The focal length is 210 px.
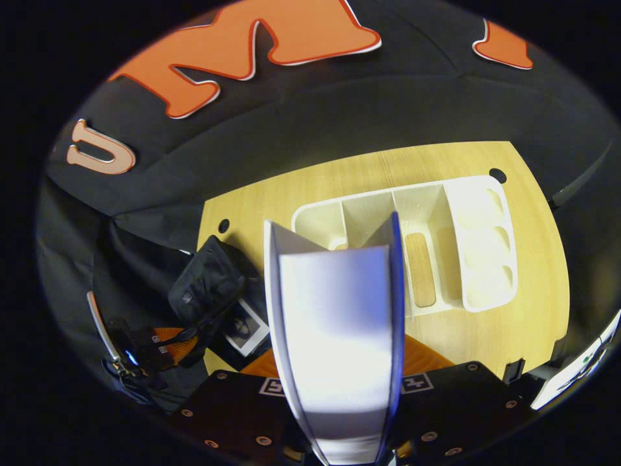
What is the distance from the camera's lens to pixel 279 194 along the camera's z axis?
63.0 centimetres

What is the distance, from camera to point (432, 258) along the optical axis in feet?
1.287

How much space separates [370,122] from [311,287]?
17.13 inches

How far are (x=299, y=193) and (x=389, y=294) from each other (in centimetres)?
56.0

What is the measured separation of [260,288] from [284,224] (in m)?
0.211

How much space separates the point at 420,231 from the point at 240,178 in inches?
21.74

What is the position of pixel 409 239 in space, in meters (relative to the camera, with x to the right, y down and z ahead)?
(0.220, 0.017, 0.426)

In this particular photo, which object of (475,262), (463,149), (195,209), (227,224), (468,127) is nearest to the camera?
(475,262)

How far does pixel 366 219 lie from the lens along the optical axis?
0.375 meters

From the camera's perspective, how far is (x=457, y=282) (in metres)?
0.262

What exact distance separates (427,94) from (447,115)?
99mm

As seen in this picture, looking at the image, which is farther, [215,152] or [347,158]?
[347,158]

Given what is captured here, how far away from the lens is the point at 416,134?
0.415m

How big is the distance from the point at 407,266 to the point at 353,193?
0.257m

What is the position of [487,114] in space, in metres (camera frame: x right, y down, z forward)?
(0.374, -0.309, 0.253)

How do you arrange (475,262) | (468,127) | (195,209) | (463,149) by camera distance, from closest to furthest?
1. (475,262)
2. (468,127)
3. (463,149)
4. (195,209)

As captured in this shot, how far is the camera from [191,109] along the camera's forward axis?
26.4 cm

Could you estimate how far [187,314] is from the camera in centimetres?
47.8

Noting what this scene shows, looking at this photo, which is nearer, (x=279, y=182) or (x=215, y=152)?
(x=215, y=152)

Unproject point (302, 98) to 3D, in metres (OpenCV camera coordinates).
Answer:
(-0.024, -0.269, 0.295)

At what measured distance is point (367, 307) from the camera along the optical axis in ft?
0.220

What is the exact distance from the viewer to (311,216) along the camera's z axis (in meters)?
0.358
